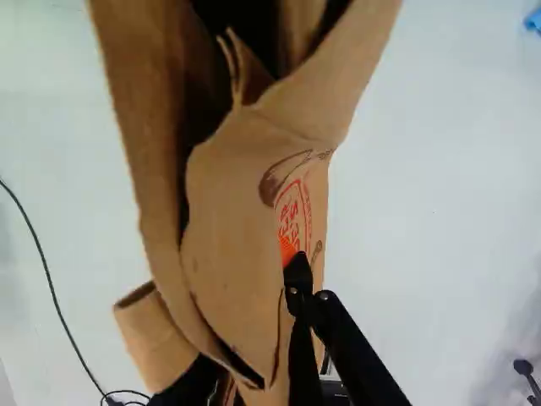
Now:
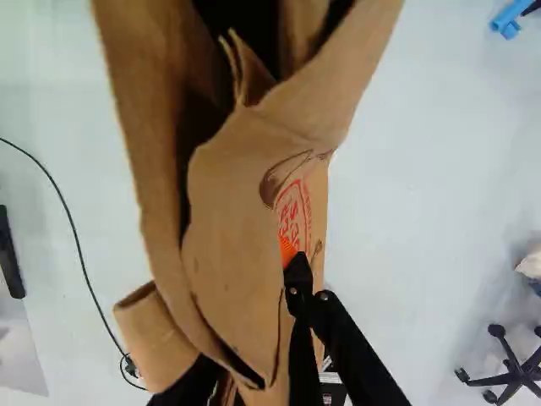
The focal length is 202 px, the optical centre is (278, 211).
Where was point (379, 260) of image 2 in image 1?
[396, 292]
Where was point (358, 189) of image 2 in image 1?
[372, 211]
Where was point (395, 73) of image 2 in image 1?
[416, 76]
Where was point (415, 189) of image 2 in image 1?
[438, 212]
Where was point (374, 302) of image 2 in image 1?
[388, 340]
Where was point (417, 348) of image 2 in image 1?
[435, 388]
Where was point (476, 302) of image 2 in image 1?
[502, 336]
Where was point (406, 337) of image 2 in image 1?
[424, 377]
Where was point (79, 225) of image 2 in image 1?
[48, 252]
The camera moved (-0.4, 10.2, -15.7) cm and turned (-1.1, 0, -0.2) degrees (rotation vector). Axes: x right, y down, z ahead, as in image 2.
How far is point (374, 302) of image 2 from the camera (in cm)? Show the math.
Match in image 1: (388, 340)
Lens distortion: small
With the camera's turn undone = (388, 340) rotated by (1.1, 0, 0.2) degrees = (386, 335)
Disparity in y = 335 − 302 = 33 px
Pixels from centre = 335 − 211 = 124 px
Depth = (focal length × move down − pixels from centre × move ahead) ÷ disparity = (202 × 10.2 − 124 × (-15.7)) ÷ 33 = (2060.4 − (-1946.8)) ÷ 33 = 4007.2 ÷ 33 = 121.4 cm
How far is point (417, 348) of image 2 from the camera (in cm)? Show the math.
Match in image 1: (435, 388)
Lens distortion: too large to triangulate
Depth by eye ≈ 127.3 cm
